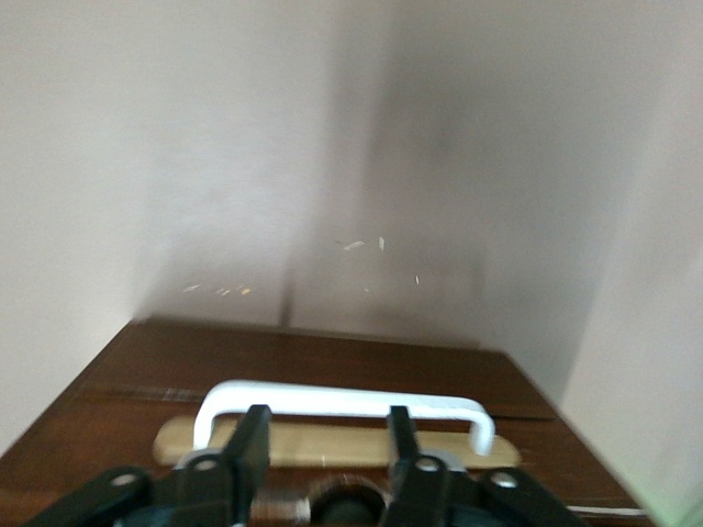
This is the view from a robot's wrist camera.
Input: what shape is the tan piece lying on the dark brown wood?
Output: long strip with rounded ends
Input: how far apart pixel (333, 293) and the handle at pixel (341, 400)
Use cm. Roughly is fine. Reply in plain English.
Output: roughly 16 cm
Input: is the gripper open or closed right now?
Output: The gripper is open, with a gap between its two black fingers.
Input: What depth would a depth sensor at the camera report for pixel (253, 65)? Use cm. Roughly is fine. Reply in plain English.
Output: 32 cm or so.
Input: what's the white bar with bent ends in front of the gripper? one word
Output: handle
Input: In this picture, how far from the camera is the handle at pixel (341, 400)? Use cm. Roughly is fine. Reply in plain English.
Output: Somewhere near 23 cm.
